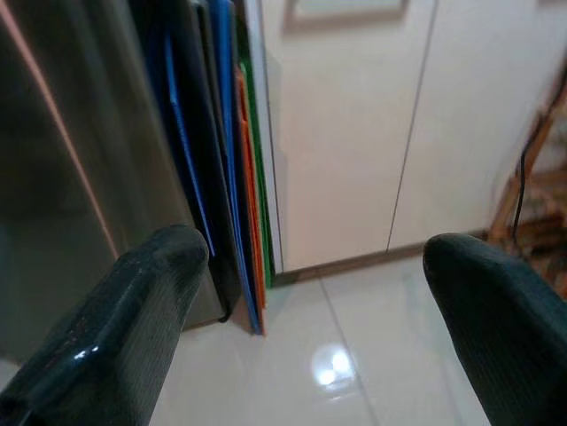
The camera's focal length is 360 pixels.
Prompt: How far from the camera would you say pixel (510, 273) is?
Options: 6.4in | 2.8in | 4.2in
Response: 2.8in

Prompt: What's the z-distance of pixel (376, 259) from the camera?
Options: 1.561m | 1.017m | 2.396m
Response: 1.017m

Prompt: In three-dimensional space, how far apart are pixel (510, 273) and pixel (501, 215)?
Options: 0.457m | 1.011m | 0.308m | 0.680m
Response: 1.011m

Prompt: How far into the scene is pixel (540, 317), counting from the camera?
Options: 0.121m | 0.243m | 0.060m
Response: 0.060m

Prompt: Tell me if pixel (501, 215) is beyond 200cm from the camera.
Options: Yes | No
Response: No

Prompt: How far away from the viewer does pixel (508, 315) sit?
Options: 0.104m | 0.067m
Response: 0.067m

